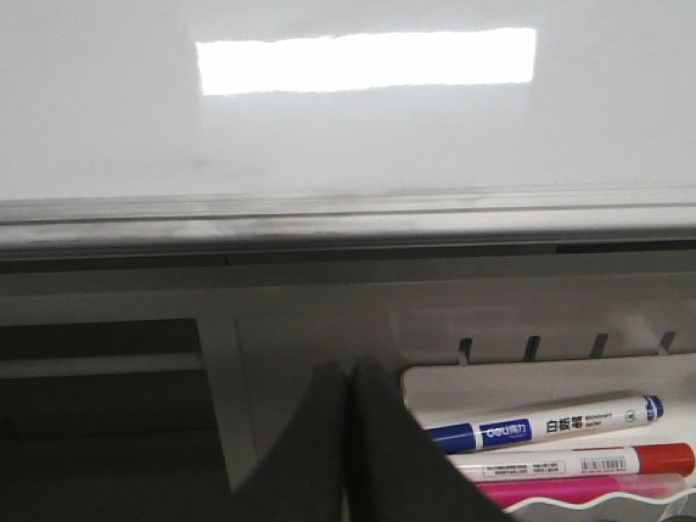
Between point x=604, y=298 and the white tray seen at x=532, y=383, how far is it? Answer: around 7.7 centimetres
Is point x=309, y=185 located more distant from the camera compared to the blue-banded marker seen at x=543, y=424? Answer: no
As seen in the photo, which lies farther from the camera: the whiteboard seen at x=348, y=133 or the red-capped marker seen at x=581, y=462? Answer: the red-capped marker
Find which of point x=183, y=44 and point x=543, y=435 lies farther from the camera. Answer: point x=543, y=435
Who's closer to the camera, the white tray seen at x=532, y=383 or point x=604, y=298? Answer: point x=604, y=298
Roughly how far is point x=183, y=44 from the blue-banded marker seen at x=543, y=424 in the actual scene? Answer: around 26.9 centimetres
